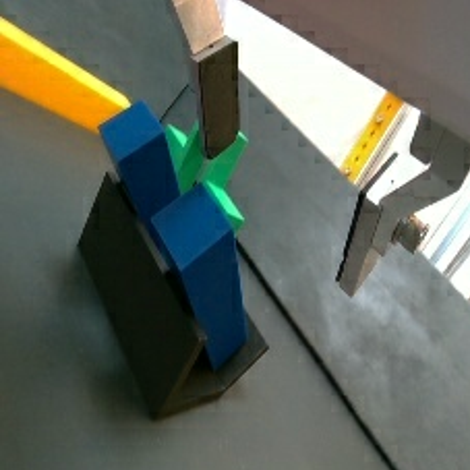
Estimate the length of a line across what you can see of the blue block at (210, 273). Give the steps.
Actual span ≈ 10.1 cm
Edge pixels: (178, 199), (243, 345)
Span in the image = √((243 - 178)² + (345 - 199)²) = 160 px
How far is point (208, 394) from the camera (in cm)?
21.0
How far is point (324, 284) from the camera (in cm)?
41.5
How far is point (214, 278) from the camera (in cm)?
16.9
